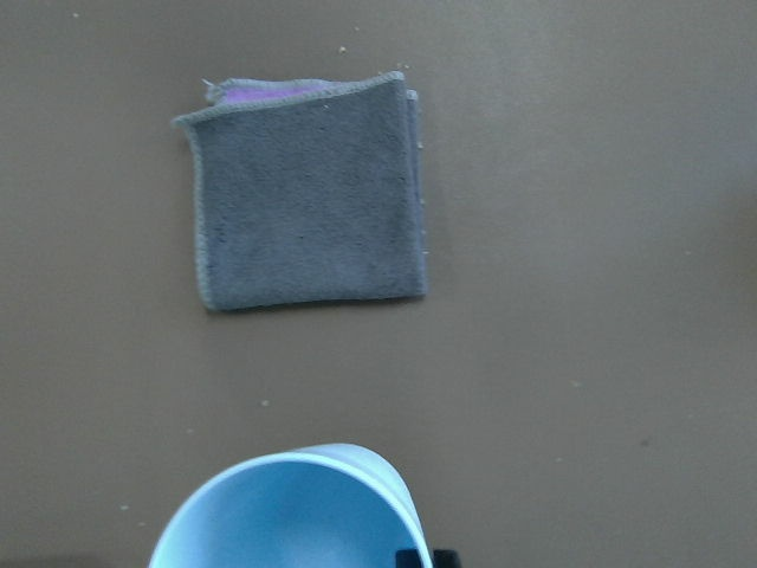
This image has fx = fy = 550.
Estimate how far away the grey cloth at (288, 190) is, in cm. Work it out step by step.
Physical size ≈ 12.6 cm
Edge pixels: (195, 197), (419, 181)
Size in pixels = sqrt((419 - 195)^2 + (197 - 181)^2) = 225 px
Distance = focal length * physical size / size in pixels = 550 * 12.6 / 225 = 30.8 cm
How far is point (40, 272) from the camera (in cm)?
31.9
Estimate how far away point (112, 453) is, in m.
0.30
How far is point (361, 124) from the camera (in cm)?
30.5
